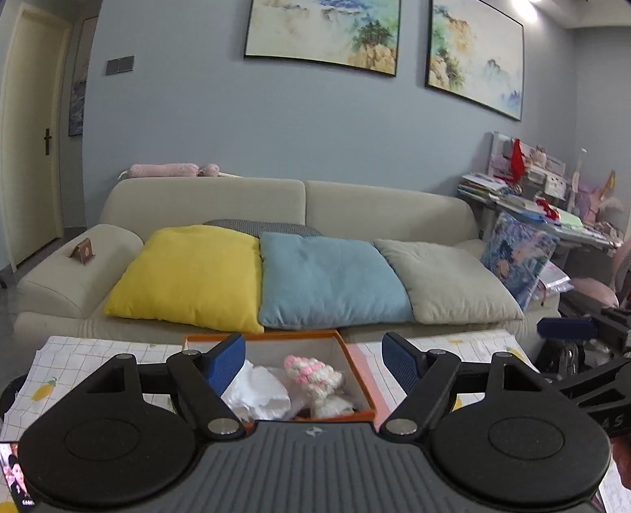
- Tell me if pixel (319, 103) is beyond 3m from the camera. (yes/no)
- no
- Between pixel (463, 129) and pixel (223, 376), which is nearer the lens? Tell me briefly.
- Pixel (223, 376) sits closer.
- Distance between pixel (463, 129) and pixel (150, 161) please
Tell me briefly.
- Roughly 1.72m.
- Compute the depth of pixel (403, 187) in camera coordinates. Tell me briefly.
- Roughly 1.58m.
